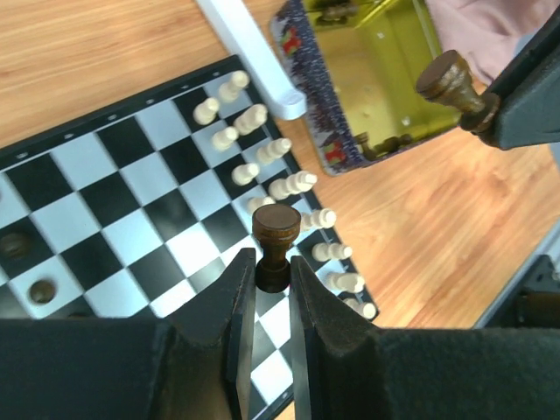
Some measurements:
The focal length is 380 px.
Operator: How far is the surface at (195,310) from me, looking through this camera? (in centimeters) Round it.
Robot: approximately 8 cm
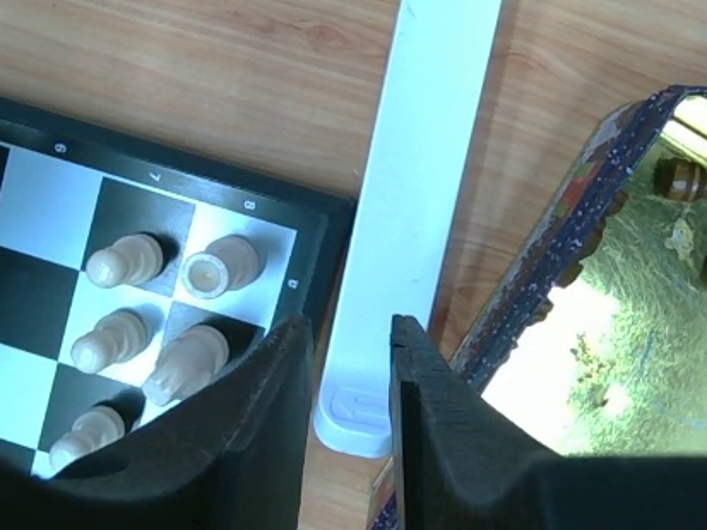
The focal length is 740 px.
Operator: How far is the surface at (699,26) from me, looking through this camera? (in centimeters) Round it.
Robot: approximately 22 cm
